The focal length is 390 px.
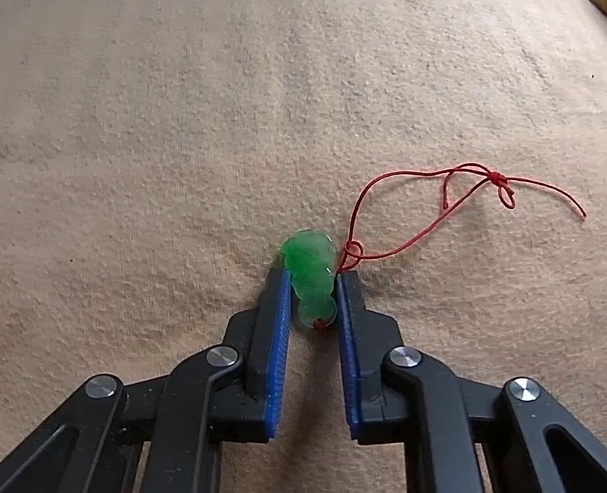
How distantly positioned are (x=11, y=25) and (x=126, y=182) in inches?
5.39

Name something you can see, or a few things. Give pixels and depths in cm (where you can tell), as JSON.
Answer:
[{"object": "red cord", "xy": [435, 194]}, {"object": "tan blanket", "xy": [116, 98], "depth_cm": 13.7}, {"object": "green jade pendant", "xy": [308, 271], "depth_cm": 12.3}]

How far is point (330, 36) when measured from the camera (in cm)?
15.7

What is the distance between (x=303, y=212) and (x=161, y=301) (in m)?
0.055

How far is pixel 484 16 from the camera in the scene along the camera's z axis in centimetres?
17.4

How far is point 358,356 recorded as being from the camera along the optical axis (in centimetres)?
8.4

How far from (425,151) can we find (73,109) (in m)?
0.144

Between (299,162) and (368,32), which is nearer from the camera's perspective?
(299,162)

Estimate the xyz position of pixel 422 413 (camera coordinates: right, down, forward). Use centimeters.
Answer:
(2.1, 3.2, 6.6)

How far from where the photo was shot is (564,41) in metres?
0.177

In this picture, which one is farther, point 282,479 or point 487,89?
point 487,89

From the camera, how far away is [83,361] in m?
0.110

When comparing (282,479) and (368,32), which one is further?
(368,32)

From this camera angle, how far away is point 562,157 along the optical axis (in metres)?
0.149

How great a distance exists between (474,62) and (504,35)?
1.50 inches

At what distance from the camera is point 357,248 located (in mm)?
130

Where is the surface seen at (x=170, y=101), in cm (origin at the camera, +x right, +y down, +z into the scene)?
(-5.3, -5.5, 13.9)

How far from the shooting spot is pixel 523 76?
0.532 feet
